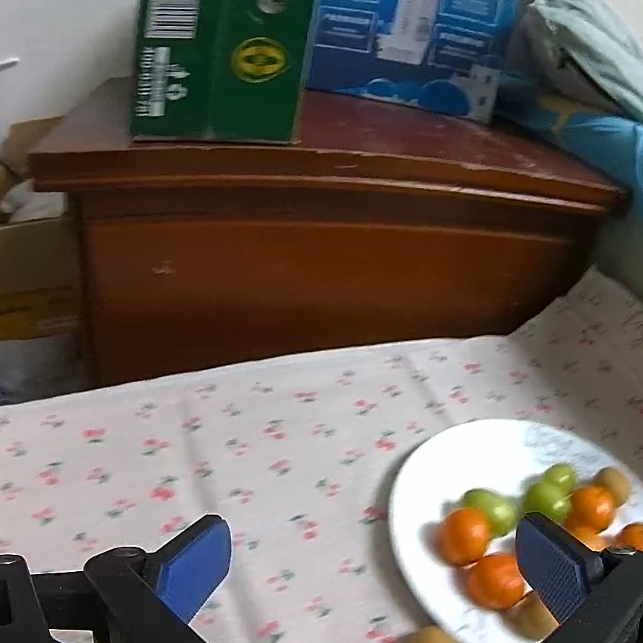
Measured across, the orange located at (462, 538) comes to 1 inch.
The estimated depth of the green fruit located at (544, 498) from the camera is 13 inches.
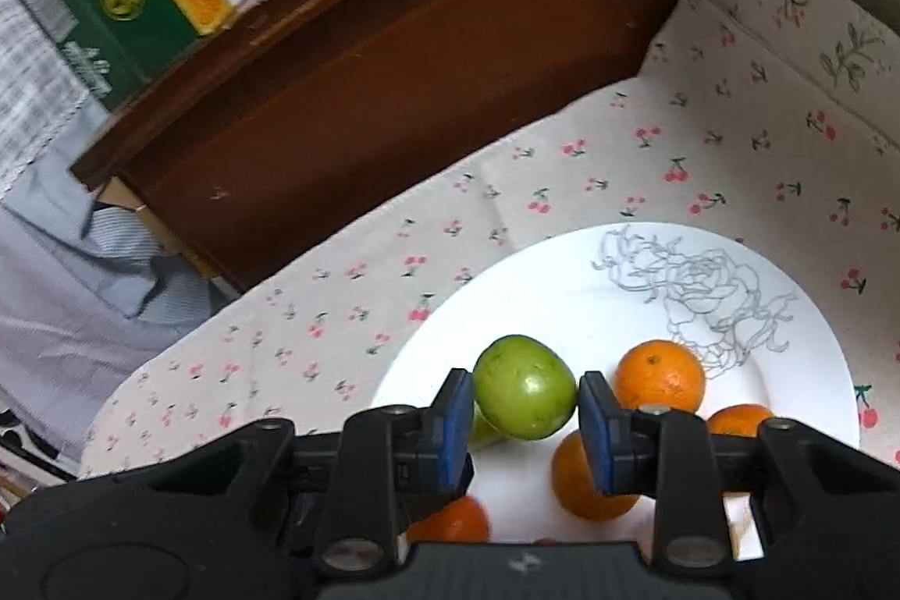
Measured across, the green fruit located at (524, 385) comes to 1 inch.
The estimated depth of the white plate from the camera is 10 inches.
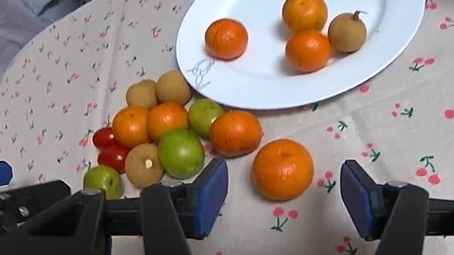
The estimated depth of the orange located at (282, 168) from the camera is 7 inches.
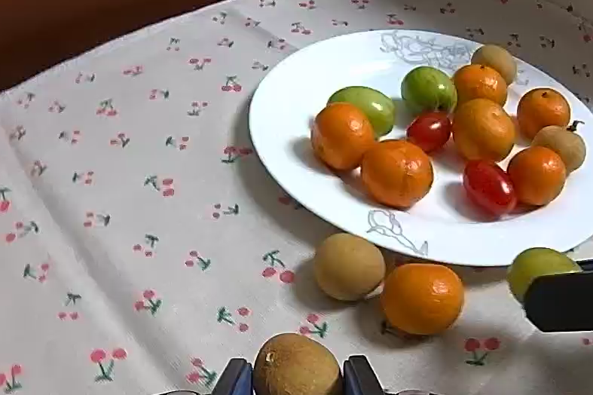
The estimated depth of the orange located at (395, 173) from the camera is 10 inches.
